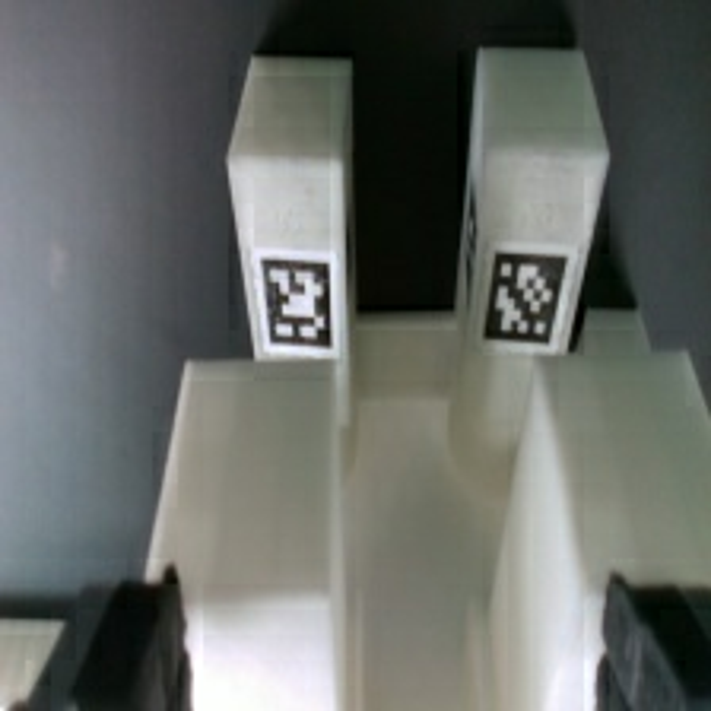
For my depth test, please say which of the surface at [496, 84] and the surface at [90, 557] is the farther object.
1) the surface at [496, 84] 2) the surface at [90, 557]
2)
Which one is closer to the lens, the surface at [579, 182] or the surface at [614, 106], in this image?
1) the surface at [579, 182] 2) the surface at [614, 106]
1)
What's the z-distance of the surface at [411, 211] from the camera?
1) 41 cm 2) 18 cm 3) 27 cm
2)
